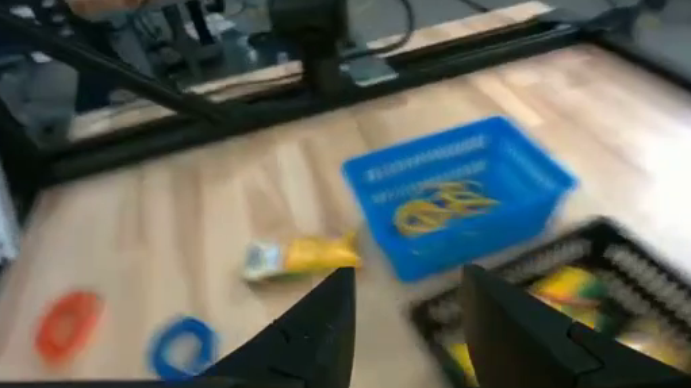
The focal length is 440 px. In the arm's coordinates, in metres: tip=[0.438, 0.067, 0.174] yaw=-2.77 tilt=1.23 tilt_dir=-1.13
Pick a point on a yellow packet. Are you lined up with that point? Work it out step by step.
Yellow packet: at (310, 254)
Going straight down, the gripper lands: below the image
Gap right in the image ≈ -0.093 m
Gap up in the image ≈ 0.179 m
Image right, in the arm's axes = (cos(yaw), sin(yaw)) = (cos(-2.77), sin(-2.77)) = (-0.932, -0.363)
Image up, in the arm's axes = (-sin(yaw), cos(yaw)) = (0.363, -0.932)
Move = gap right × image right + gap up × image up = -0.093 × (-0.932, -0.363) + 0.179 × (0.363, -0.932) = (0.152, -0.133) m
Target = tip + move = (0.438, 0.067) + (0.152, -0.133) = (0.590, -0.066) m
Distance to move = √(0.152² + (-0.133)²) = 0.202 m
Lined up (within 0.02 m)? 0.202 ≥ 0.02, so no
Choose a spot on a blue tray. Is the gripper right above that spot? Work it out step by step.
Blue tray: at (483, 152)
Going straight down, the gripper lands: below the image
Gap right in the image ≈ 0.061 m
Gap up in the image ≈ 0.279 m
Image right, in the arm's axes = (cos(yaw), sin(yaw)) = (cos(-2.77), sin(-2.77)) = (-0.932, -0.363)
Image up, in the arm's axes = (-sin(yaw), cos(yaw)) = (0.363, -0.932)
Move = gap right × image right + gap up × image up = 0.061 × (-0.932, -0.363) + 0.279 × (0.363, -0.932) = (0.044, -0.282) m
Target = tip + move = (0.438, 0.067) + (0.044, -0.282) = (0.482, -0.215) m
Distance to move = √(0.044² + (-0.282)²) = 0.285 m
Lined up (within 0.02 m)? 0.285 ≥ 0.02, so no
